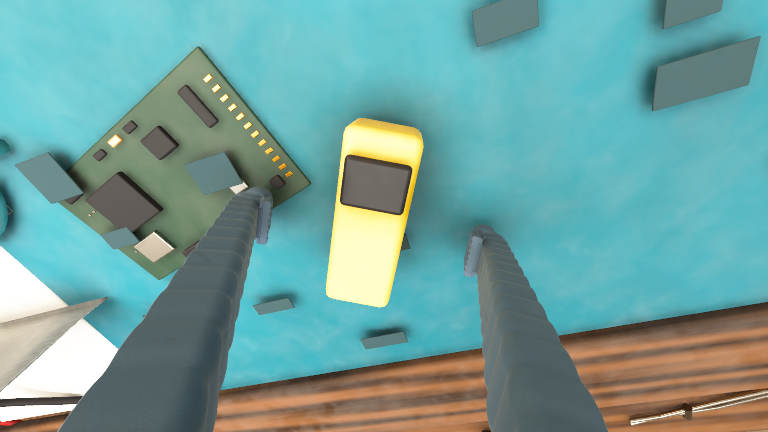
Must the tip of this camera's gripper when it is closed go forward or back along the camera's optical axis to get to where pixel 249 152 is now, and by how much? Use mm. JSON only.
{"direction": "back", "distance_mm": 23}

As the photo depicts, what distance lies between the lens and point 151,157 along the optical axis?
28.6 centimetres

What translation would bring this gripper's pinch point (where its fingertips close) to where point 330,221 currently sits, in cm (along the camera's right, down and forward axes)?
(-4.3, -0.7, 1.6)

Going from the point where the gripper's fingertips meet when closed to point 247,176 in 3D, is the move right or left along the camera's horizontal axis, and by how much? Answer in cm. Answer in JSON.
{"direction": "left", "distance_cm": 11.8}

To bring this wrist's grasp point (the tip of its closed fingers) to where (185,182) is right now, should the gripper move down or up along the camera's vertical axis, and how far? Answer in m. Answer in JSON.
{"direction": "up", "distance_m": 0.046}

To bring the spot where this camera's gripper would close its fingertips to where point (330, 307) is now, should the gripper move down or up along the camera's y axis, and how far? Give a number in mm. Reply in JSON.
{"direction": "down", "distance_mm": 102}

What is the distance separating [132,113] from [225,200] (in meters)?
0.104

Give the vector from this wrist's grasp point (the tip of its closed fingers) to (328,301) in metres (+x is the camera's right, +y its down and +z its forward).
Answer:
(-0.056, 0.093, 0.075)

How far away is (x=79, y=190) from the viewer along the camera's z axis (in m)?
0.297

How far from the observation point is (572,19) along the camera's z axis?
0.223 metres

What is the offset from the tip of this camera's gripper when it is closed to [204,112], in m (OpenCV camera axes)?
(-0.140, -0.101, -0.043)

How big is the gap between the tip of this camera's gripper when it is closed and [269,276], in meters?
0.148

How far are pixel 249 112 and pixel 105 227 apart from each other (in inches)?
8.74

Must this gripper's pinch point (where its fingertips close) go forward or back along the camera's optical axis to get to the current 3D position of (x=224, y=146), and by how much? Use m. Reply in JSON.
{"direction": "back", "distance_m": 0.025}

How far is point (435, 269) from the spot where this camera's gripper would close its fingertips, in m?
0.096

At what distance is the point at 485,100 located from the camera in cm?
25.3

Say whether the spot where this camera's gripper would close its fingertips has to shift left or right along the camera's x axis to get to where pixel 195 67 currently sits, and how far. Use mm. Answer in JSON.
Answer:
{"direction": "left", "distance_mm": 140}

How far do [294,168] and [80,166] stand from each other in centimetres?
20.9

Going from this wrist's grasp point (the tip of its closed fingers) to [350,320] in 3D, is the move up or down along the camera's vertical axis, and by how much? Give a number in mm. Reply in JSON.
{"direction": "down", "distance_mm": 122}

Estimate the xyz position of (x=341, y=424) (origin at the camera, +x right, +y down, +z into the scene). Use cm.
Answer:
(-6.9, 33.9, 49.4)
